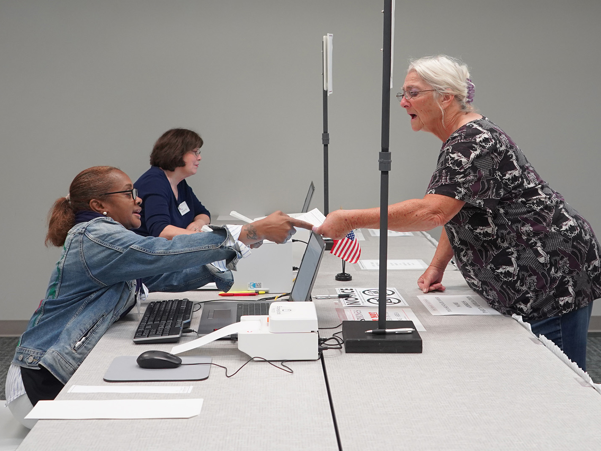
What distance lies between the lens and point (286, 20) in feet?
12.8

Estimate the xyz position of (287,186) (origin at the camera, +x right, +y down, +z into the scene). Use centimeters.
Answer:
(-9, -28, 409)

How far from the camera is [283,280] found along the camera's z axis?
221cm

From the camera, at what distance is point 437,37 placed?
3.94m

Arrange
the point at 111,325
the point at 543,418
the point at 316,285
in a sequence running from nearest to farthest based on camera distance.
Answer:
the point at 543,418, the point at 111,325, the point at 316,285

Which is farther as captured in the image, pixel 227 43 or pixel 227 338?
pixel 227 43

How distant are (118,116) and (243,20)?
109cm

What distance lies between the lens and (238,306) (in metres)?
1.95

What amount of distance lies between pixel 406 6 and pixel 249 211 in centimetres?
180

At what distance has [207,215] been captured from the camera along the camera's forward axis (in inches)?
133

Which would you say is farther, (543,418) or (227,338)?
(227,338)

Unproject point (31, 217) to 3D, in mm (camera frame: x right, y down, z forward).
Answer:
(-1906, -60, 4053)

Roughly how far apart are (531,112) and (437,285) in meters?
2.38

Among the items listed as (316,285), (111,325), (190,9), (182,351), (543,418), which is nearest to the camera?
(543,418)

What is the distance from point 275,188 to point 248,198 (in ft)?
0.68

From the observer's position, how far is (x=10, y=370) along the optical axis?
1.62 meters

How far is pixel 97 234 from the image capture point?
164cm

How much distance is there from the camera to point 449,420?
1.19 m

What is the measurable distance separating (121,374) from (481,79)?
11.1 feet

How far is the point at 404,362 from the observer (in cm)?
150

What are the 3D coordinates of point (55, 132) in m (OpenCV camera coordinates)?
(-1.70, -0.64, 3.97)

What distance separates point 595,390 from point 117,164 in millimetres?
3447
